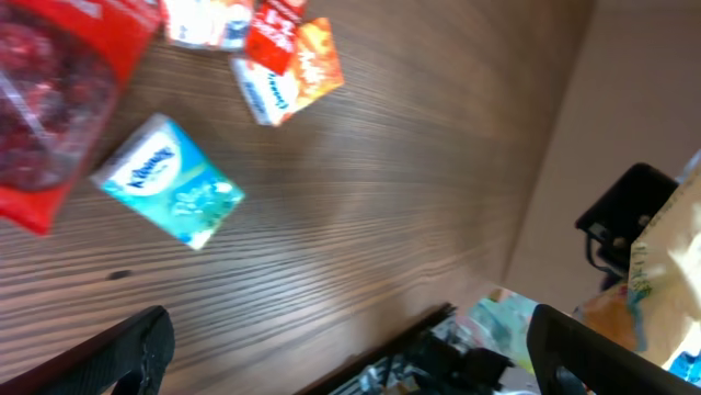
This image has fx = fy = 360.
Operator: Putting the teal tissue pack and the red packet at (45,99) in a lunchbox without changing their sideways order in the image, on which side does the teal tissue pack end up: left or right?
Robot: right
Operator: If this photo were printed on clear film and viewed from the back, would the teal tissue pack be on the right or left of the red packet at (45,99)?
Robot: left
